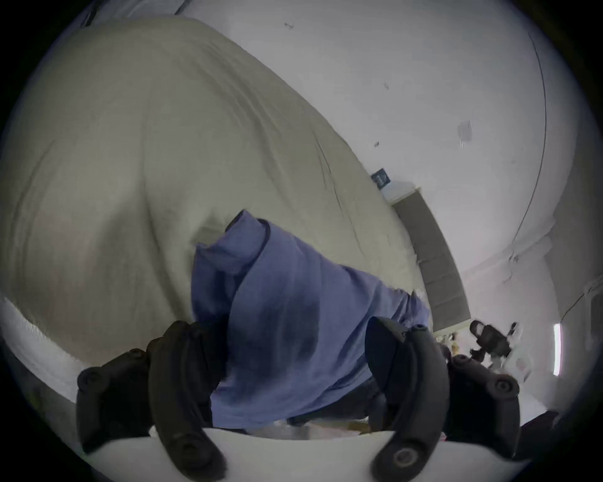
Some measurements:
I'd like the distance from the camera to the spot at (373, 140).
=> ~105.6 cm.
Which one is deeper in the image, the spot at (353, 91) or the spot at (409, 151)?
=> The spot at (409, 151).
Find the depth of the spot at (378, 195).
=> ~98.4 cm.
I need to know which is nearer the camera, the spot at (332, 147) or the spot at (183, 142).
=> The spot at (183, 142).
In this picture, how far from the camera is the spot at (367, 162)?
=> ~120.9 cm.
Measure the straight-line distance from the spot at (378, 195) to the spot at (332, 147).
=> ~57.1 cm.
